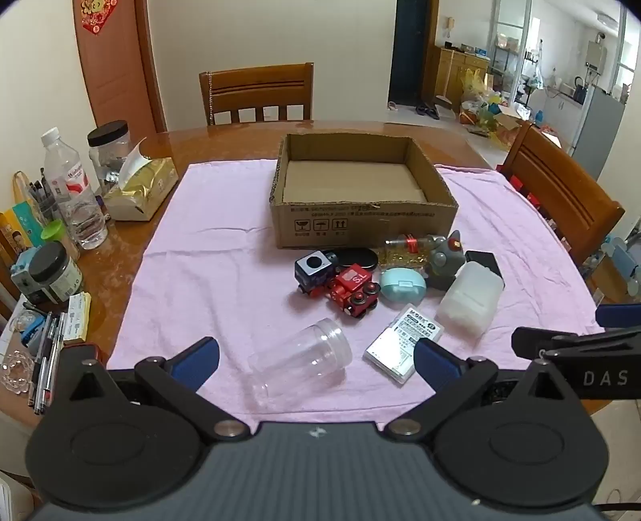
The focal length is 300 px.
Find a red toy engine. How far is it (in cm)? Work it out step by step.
Location: (352, 290)
Edge pixels: (340, 272), (367, 309)
Span in the image = sqrt((367 - 340)^2 + (309 - 272)^2) = 46 px
Actual span: about 5.3 cm
Distance = focal length * actual span / span in the image = 300 * 5.3 / 46 = 34.6 cm
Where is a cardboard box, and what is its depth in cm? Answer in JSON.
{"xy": [341, 188], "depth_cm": 49.3}
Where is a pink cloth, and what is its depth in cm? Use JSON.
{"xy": [212, 273], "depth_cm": 37.9}
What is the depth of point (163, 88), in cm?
175.0
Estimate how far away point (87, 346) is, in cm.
28.3
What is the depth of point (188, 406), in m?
0.065
